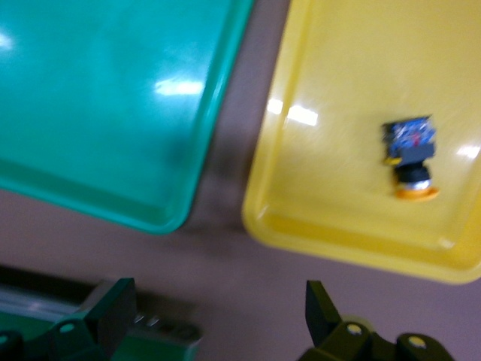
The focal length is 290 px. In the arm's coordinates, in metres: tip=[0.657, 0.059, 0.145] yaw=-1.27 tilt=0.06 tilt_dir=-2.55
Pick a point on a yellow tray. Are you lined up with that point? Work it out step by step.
Yellow tray: at (364, 64)
Spot straight below the gripper: (228, 215)
Error right in the image ~ 0.134 m
Error up in the image ~ 0.149 m
Image right, in the arm's axes = (cos(yaw), sin(yaw)) = (cos(-1.27), sin(-1.27)) = (0.296, -0.955)
Image up, in the arm's axes = (-sin(yaw), cos(yaw)) = (0.955, 0.296)
Move = error right * image right + error up * image up = 0.134 * (0.296, -0.955) + 0.149 * (0.955, 0.296) = (0.182, -0.084) m
Goal = tip + move = (0.657, 0.059) + (0.182, -0.084) = (0.839, -0.025) m
Distance to move = sqrt(0.182**2 + (-0.084)**2) = 0.200 m
Lined up (within 0.02 m)? 0.200 >= 0.02, so no
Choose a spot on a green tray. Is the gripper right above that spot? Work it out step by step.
Green tray: at (113, 84)
Spot straight below the gripper: (228, 215)
Error right in the image ~ -0.107 m
Error up in the image ~ 0.133 m
Image right, in the arm's axes = (cos(yaw), sin(yaw)) = (cos(-1.27), sin(-1.27)) = (0.296, -0.955)
Image up, in the arm's axes = (-sin(yaw), cos(yaw)) = (0.955, 0.296)
Move = error right * image right + error up * image up = -0.107 * (0.296, -0.955) + 0.133 * (0.955, 0.296) = (0.095, 0.142) m
Goal = tip + move = (0.657, 0.059) + (0.095, 0.142) = (0.752, 0.201) m
Distance to move = sqrt(0.095**2 + 0.142**2) = 0.171 m
Lined up (within 0.02 m)? 0.171 >= 0.02, so no
